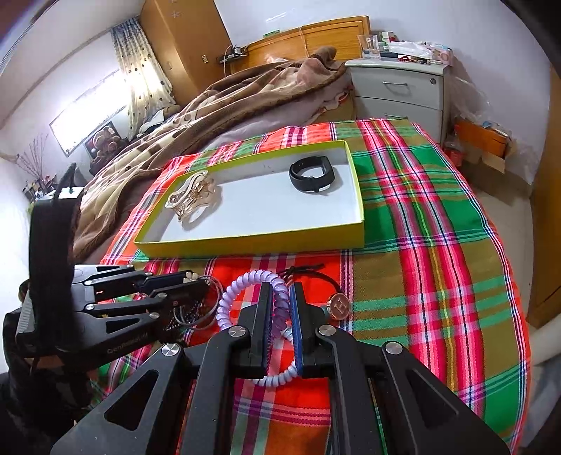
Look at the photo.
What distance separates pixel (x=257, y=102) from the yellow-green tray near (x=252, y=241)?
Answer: 64.1 cm.
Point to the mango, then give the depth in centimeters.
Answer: I can't find the mango in this picture.
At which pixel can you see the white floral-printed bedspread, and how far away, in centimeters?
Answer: I'd need a view that shows the white floral-printed bedspread, and this one doesn't.
